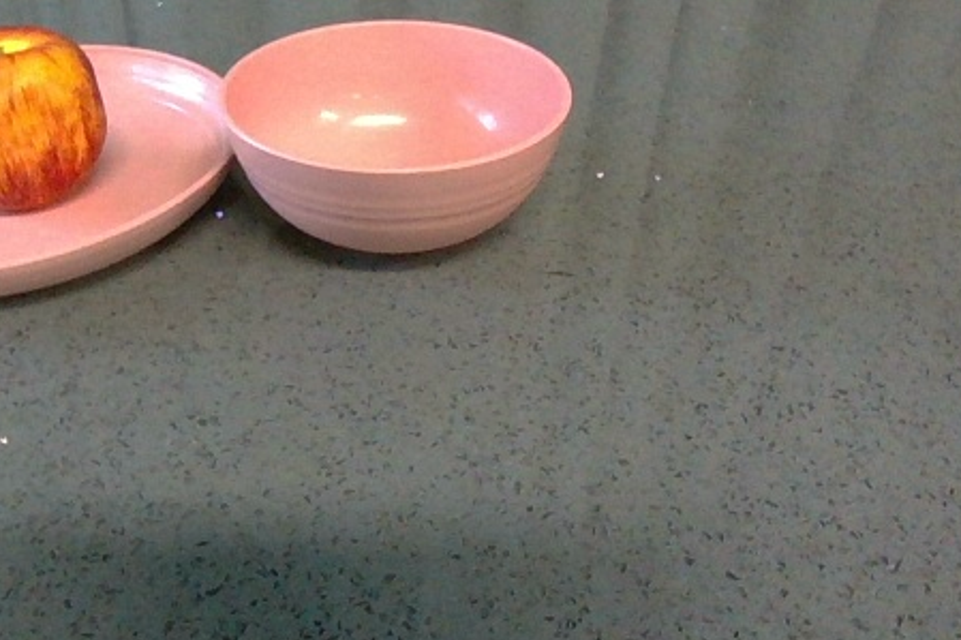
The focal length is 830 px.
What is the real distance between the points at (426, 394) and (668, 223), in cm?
14.4
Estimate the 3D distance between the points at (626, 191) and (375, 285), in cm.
13.1
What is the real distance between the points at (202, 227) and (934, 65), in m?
0.430
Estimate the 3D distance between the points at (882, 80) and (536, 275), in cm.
28.7
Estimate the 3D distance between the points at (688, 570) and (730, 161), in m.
0.230
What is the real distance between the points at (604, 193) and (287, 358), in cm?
16.8
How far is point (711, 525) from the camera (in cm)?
22.5
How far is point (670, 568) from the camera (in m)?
0.215
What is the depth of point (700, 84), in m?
0.462
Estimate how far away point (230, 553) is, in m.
0.219
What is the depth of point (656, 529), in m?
0.224
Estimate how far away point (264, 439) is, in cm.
25.1
